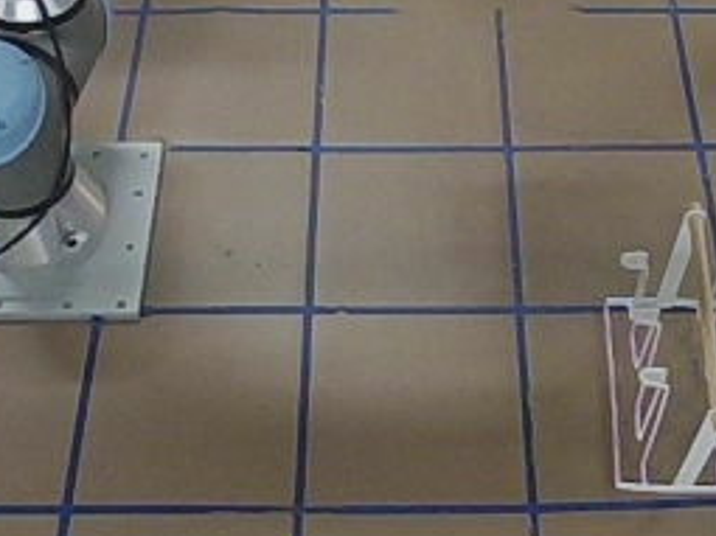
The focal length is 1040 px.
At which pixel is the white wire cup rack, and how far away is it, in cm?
(678, 408), 111.7 cm
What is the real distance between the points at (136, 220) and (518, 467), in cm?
53.9
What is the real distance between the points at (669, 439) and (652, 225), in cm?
28.3
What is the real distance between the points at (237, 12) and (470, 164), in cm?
40.8
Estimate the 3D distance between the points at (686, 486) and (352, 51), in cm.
72.9
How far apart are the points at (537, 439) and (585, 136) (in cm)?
43.0
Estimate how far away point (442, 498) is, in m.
1.07
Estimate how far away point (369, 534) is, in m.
1.05
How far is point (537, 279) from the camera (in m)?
1.20
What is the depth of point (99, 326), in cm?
117.5
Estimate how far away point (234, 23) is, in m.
1.40
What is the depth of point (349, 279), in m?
1.20
